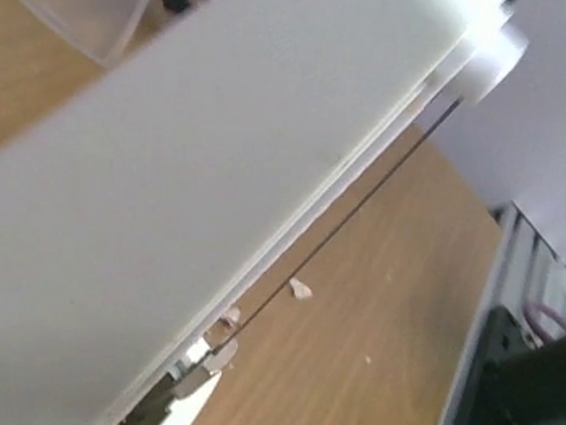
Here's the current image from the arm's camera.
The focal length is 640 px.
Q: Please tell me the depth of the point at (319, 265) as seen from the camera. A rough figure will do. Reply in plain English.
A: Close to 0.40 m.
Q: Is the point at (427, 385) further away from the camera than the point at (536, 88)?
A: no
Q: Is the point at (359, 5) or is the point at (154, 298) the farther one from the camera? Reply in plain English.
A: The point at (154, 298) is further.
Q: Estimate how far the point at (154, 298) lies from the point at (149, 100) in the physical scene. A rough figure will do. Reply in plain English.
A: It's about 0.04 m.
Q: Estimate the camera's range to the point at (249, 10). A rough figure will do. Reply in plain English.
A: Looks like 0.10 m.
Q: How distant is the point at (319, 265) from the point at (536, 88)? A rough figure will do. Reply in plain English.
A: Close to 0.38 m.
